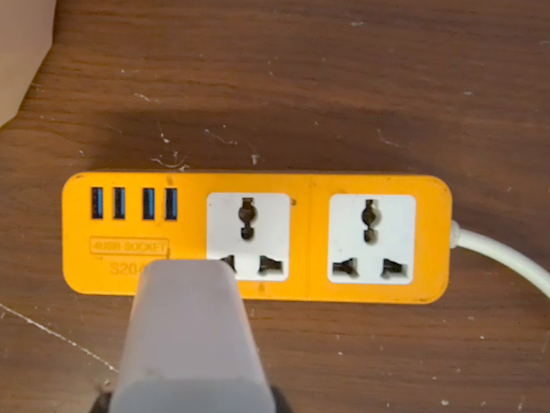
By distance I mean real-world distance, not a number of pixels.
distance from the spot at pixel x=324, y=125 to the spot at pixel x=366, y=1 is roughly 57 mm
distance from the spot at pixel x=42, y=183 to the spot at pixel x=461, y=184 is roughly 200 mm
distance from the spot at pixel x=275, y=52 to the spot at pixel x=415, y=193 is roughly 84 mm
